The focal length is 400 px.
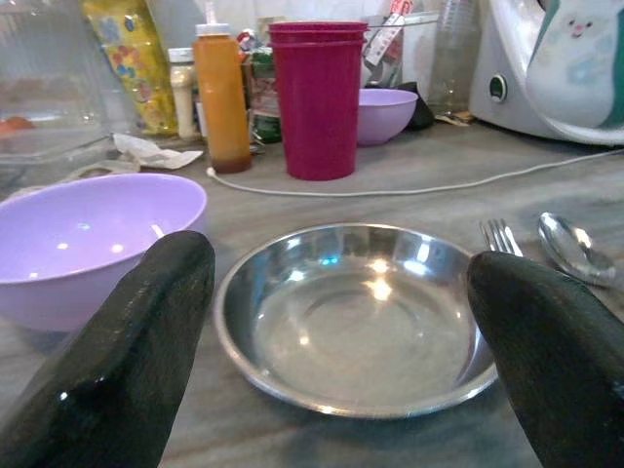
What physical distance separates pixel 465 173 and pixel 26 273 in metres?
0.43

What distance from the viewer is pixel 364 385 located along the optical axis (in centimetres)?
19.9

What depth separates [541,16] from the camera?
55.0cm

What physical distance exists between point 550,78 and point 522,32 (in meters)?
0.08

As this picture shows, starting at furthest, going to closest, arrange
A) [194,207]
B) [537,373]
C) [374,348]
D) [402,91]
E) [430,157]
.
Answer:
1. [402,91]
2. [430,157]
3. [194,207]
4. [374,348]
5. [537,373]

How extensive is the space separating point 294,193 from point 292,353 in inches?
9.08

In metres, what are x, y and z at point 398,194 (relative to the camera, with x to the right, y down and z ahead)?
(0.086, -0.041, 0.417)

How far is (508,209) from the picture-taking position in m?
0.38

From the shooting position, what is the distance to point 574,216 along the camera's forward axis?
0.36 metres

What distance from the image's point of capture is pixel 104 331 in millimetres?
61

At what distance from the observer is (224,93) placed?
1.480 feet

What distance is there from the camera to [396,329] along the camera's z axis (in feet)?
0.77

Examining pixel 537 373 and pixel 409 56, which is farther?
pixel 409 56

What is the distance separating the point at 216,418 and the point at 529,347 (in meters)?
0.16

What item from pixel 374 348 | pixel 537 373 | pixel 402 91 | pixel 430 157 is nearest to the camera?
pixel 537 373

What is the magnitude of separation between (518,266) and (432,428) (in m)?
0.12

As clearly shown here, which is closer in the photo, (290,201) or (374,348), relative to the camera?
(374,348)

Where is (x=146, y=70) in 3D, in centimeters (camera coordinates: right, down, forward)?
(-25.2, -24.3, 59.0)

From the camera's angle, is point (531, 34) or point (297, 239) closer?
point (297, 239)

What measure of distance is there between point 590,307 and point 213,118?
0.45 metres

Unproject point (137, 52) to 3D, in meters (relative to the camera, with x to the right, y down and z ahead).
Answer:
(-0.260, -0.265, 0.578)

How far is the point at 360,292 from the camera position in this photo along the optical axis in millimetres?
261

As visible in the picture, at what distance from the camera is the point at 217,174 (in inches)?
19.27
